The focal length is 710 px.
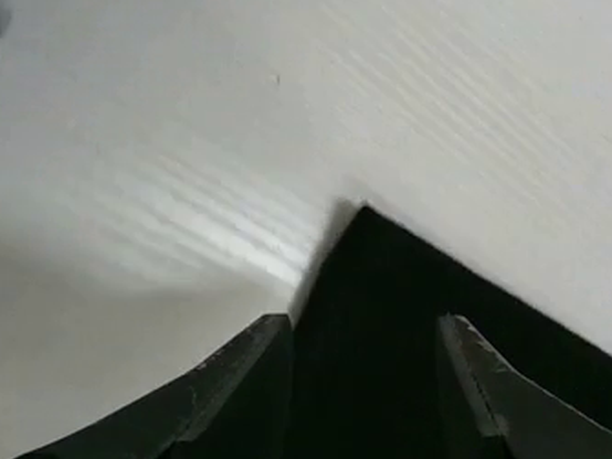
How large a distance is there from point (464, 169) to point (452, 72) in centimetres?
2.9

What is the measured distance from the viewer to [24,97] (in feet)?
0.534

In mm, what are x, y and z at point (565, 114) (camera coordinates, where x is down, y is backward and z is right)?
(-38, -227, 85)

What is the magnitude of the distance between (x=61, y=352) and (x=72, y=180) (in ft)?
0.128

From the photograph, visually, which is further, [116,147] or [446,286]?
[446,286]

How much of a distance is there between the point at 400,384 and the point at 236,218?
0.068 m

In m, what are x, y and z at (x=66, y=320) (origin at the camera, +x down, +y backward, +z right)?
(0.021, -0.167, -0.054)

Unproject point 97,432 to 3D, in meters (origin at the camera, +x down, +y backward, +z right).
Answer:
(0.025, -0.089, -0.025)

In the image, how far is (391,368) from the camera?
201 millimetres

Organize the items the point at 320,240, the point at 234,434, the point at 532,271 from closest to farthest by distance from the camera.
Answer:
the point at 234,434, the point at 320,240, the point at 532,271

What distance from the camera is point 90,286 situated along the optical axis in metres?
0.169

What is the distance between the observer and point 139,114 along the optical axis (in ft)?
0.567

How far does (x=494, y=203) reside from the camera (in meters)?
0.216

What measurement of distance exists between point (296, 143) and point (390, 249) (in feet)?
0.131

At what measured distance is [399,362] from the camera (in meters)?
0.202

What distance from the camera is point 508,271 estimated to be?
219 mm

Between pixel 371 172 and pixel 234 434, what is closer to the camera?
pixel 234 434

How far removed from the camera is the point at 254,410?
122mm

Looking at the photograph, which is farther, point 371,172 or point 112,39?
point 371,172

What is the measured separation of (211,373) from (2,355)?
73mm

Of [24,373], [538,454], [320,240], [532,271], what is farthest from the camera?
[532,271]

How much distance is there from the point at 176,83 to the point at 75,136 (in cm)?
2.7

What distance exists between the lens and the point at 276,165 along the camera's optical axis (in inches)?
7.35
